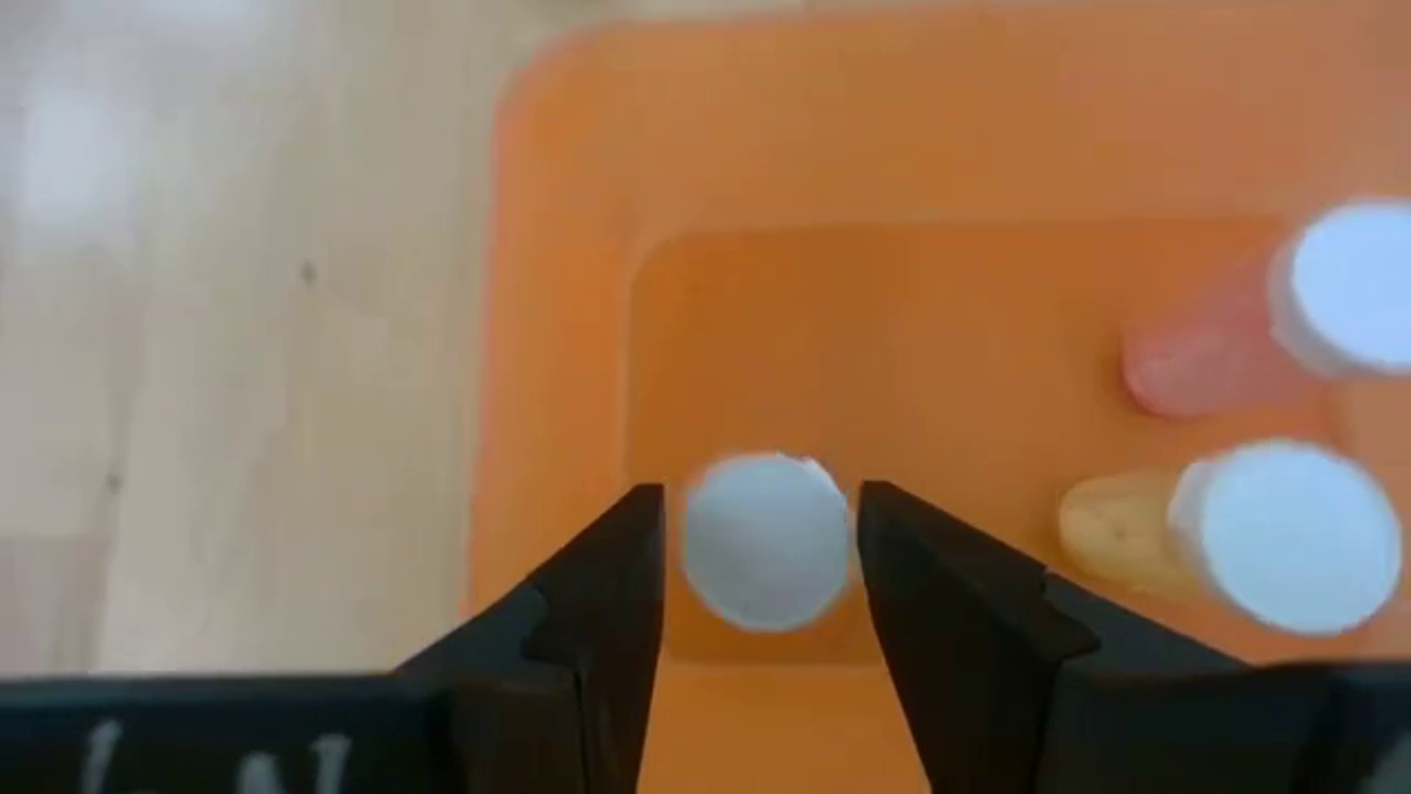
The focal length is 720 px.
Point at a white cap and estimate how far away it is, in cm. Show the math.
Pixel: (1282, 517)
Edges: (1252, 615), (1324, 451)
Apparent span = √((1324 - 1252)² + (615 - 451)²) = 179 px
Actual span ≈ 2.5 cm
Distance from the camera = focal length · actual span / apparent span = 720 · 2.5 / 179 = 10.1 cm
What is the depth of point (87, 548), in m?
0.186
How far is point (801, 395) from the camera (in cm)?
17.3
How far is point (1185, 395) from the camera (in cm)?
14.8
